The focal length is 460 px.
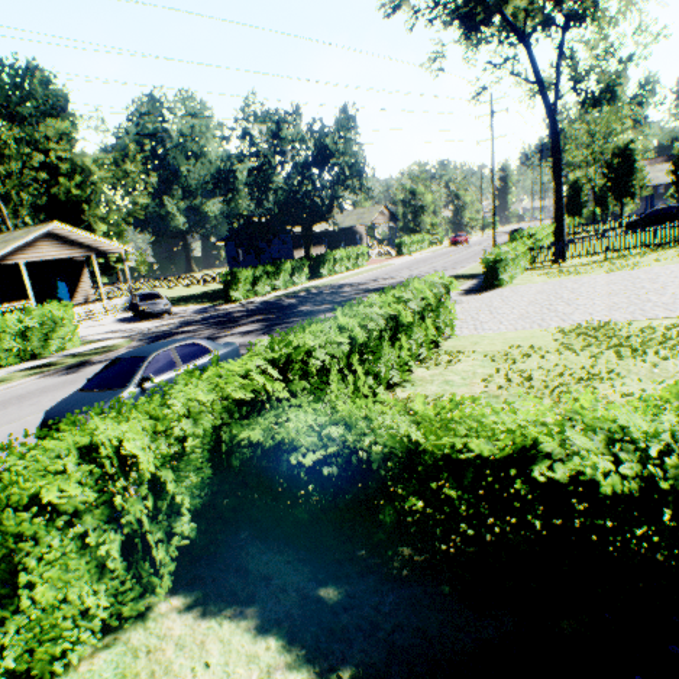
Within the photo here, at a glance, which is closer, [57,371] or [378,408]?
[378,408]

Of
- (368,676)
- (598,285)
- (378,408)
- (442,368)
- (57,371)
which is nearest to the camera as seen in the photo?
(368,676)

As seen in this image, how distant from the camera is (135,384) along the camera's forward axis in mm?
9218

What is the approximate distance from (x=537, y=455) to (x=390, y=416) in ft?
5.69

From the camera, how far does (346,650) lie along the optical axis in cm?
400

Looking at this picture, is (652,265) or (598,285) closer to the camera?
(598,285)

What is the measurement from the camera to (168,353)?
33.5 feet

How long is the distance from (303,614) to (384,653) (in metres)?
0.92

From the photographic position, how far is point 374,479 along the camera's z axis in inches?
185

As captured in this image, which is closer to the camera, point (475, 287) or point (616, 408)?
point (616, 408)

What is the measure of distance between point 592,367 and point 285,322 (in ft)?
48.0

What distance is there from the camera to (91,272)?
55577 millimetres

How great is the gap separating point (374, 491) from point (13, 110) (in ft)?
184

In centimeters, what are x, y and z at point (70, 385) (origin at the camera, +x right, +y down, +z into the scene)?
(-877, 154, 1463)

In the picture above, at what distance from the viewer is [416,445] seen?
14.8 feet

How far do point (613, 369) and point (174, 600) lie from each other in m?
8.23

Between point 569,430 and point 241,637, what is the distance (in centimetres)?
363

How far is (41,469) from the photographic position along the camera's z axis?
150 inches

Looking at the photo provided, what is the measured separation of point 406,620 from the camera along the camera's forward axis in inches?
168

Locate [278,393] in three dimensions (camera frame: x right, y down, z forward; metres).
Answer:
(-0.89, 0.79, 6.60)

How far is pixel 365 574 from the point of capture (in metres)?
4.93

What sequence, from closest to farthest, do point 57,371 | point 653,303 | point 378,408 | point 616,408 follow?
point 616,408, point 378,408, point 653,303, point 57,371

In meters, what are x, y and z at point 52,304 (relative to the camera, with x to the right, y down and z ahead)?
(-13.59, -1.59, 21.50)
